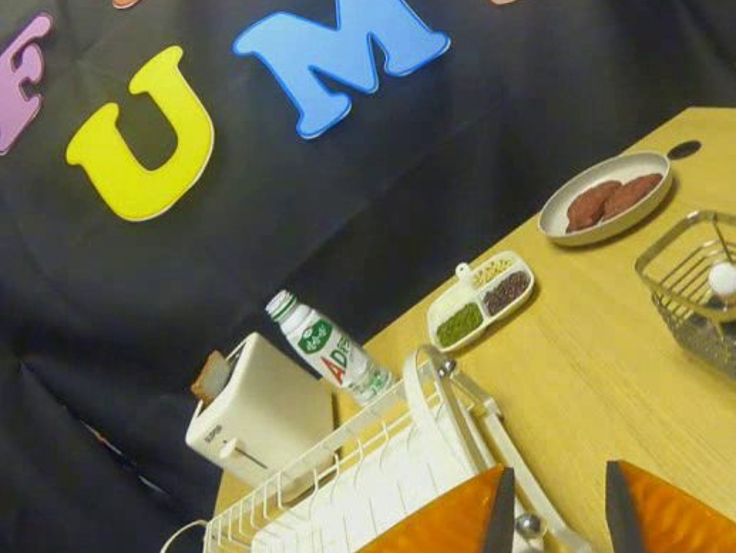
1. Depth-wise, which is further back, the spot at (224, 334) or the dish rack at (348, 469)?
spot at (224, 334)
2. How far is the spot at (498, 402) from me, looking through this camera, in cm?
43.4
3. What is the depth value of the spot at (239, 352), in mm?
640
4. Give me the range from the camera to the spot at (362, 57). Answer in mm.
830
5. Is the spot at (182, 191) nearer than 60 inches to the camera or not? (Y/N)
Y
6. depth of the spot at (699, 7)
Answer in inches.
27.5
